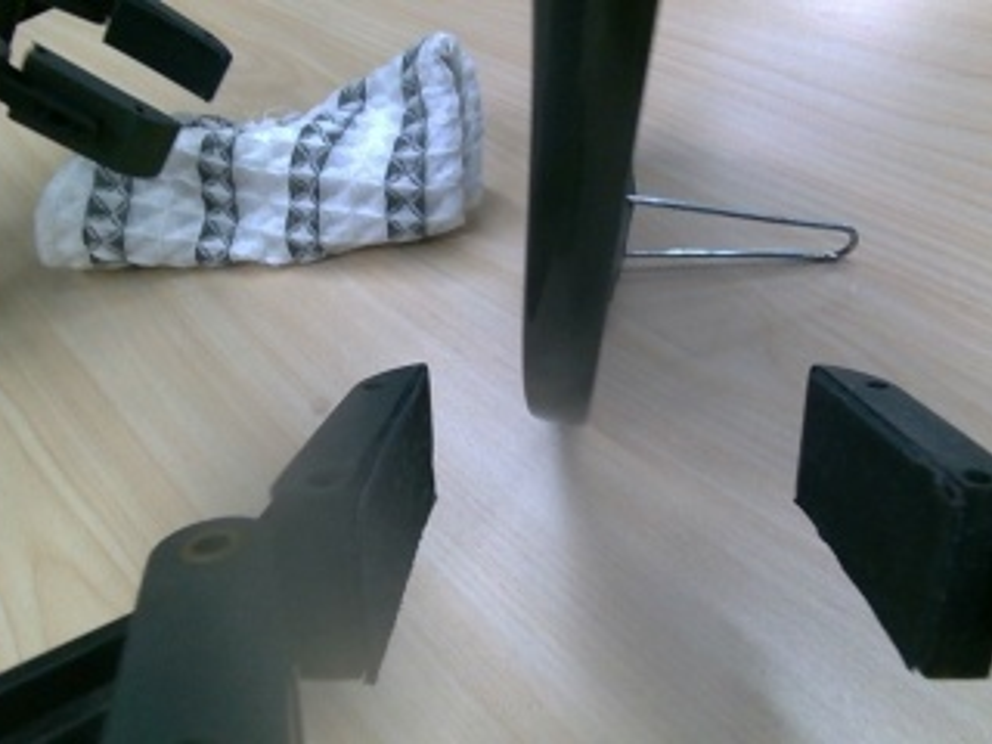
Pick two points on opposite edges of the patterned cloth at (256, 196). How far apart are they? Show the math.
Physical size ≈ 16.2 cm
Opposite edges: (56, 265), (481, 119)
Size in pixels = √((481 − 56)² + (265 − 119)²) = 449 px
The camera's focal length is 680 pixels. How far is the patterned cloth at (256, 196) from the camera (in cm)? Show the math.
Depth = focal length × physical size ÷ size in pixels = 680 × 16.2 ÷ 449 = 24.5 cm
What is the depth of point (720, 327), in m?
0.196
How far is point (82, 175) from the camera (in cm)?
23.7
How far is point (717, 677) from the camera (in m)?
0.140
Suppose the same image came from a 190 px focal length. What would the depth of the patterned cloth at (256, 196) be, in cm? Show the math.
Depth = focal length × physical size ÷ size in pixels = 190 × 16.2 ÷ 449 = 6.9 cm
